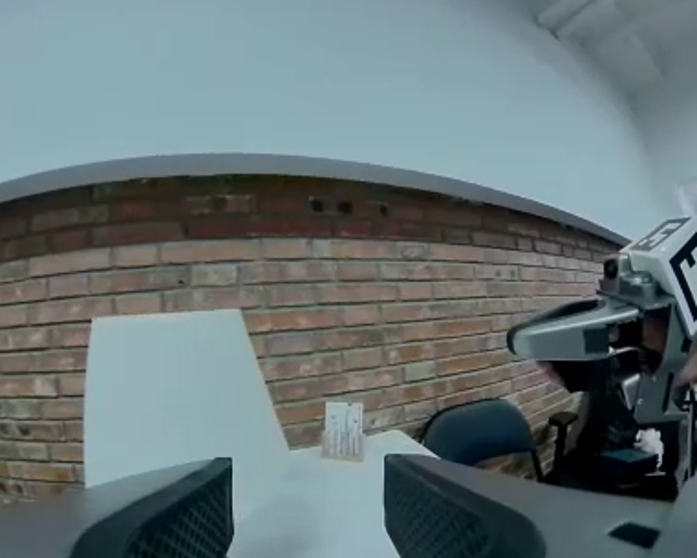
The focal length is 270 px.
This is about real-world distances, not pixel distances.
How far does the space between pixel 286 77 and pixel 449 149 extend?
44.0 centimetres

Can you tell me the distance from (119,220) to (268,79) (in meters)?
0.464

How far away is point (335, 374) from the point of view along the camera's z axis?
66.6cm

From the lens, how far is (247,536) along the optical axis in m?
0.297

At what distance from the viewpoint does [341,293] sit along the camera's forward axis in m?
0.700

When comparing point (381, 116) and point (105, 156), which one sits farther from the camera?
point (381, 116)

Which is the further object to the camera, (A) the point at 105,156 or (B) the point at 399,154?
(B) the point at 399,154

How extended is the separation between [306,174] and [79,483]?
0.965 m

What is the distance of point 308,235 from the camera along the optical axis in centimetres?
68.7

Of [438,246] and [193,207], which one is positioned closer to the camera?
[193,207]

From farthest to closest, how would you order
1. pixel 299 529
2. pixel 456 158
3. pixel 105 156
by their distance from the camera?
pixel 456 158
pixel 105 156
pixel 299 529

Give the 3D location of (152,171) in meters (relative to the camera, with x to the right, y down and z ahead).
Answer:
(-0.405, -0.247, 0.493)

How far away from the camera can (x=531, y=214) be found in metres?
1.068

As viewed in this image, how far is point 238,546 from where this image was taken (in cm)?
27.5

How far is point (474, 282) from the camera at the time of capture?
0.886 metres

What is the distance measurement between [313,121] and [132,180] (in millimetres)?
443

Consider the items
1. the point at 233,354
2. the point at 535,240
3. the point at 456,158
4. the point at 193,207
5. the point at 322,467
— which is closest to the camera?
the point at 233,354

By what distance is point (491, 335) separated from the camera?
35.16 inches

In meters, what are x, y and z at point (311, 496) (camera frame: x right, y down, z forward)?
(-0.057, 0.405, 0.415)

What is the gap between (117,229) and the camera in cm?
50.9

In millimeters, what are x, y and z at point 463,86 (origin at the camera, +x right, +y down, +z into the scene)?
(367, -601, 782)

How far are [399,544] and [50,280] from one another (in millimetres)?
796

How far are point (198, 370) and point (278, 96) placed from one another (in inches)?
23.33
